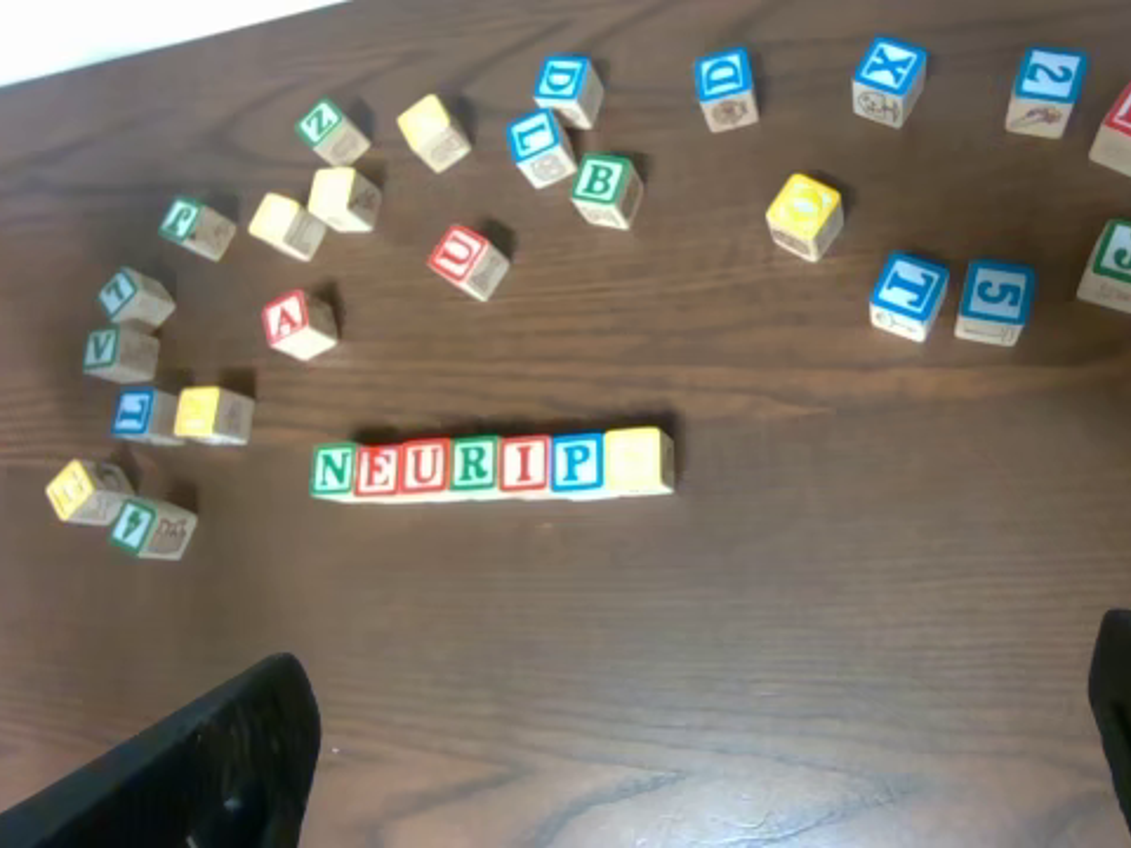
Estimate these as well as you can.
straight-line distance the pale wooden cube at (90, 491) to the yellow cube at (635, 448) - 14.4 inches.
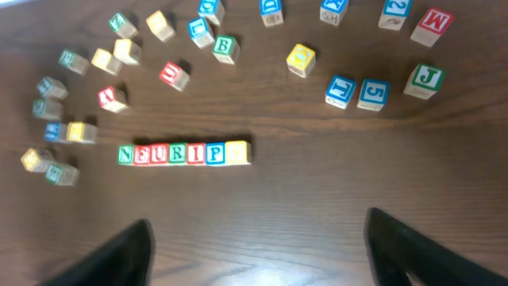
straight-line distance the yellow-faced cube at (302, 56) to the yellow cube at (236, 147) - 6.1 inches.
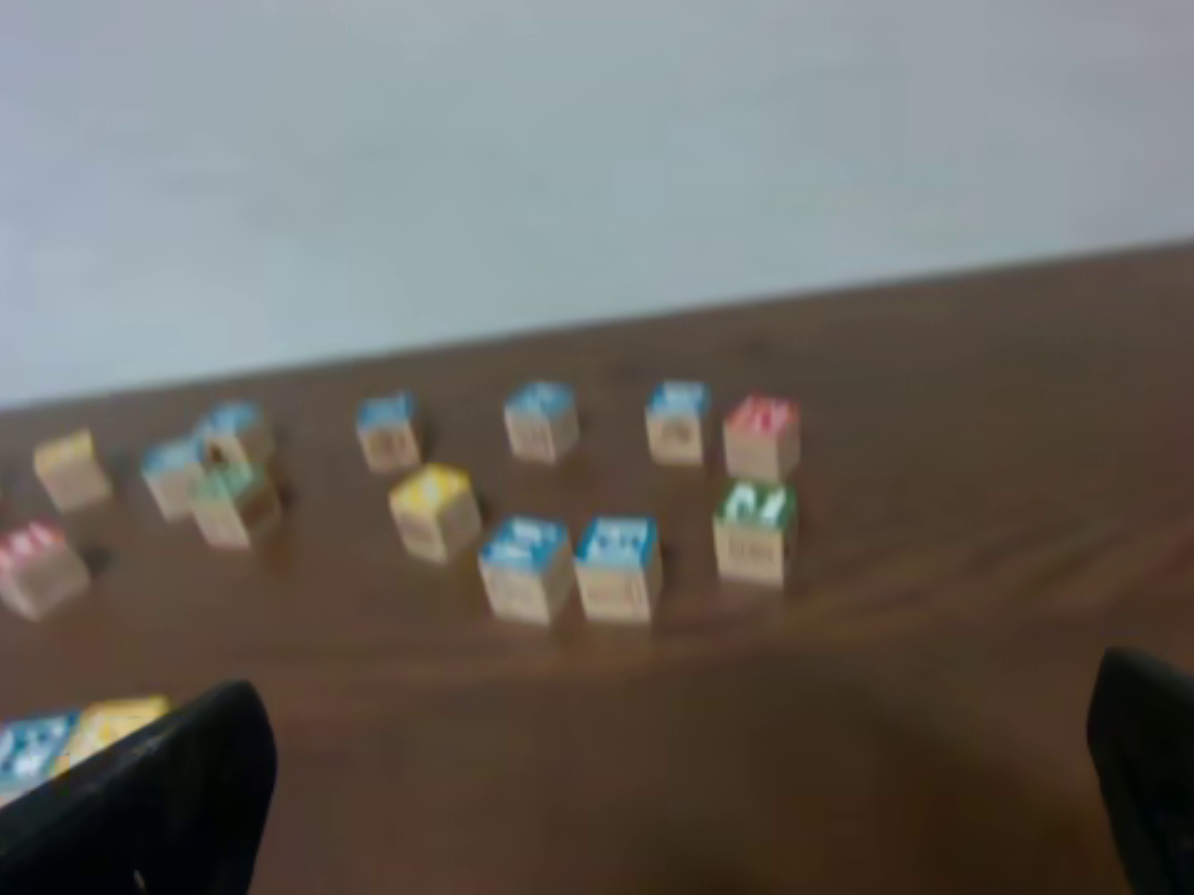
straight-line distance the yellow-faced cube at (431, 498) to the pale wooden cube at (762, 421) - 6.5 inches.
